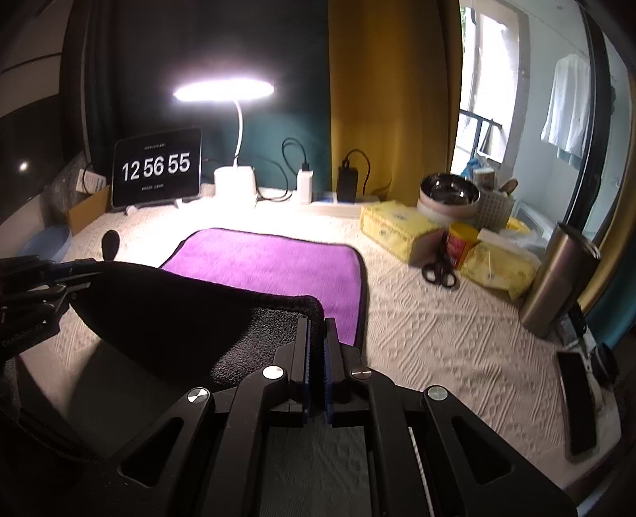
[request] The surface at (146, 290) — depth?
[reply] It's roughly 14 centimeters from the lens.
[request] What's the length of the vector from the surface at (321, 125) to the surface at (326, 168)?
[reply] About 10 centimeters.
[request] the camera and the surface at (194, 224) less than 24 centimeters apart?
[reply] no
